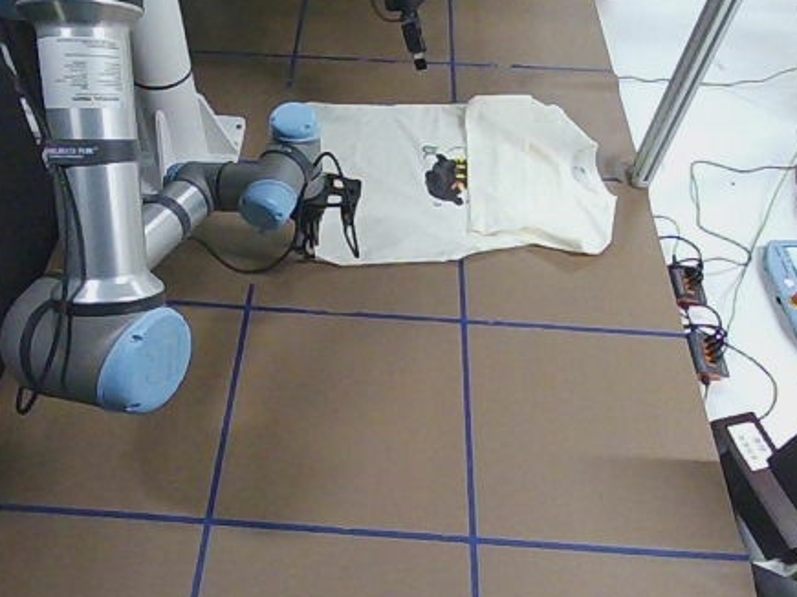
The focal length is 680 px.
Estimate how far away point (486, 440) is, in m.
1.10
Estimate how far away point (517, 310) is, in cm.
125.4
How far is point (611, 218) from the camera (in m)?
1.38
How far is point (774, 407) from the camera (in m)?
1.24
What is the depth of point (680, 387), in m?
1.16
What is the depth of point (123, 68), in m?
0.65
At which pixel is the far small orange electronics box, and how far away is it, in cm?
(686, 279), 138.2 cm
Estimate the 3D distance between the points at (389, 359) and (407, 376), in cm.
4.5
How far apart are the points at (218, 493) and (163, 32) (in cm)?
80.4
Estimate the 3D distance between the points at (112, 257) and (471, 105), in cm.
112.3
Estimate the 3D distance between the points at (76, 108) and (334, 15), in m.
1.36
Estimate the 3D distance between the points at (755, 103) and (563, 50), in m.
0.54
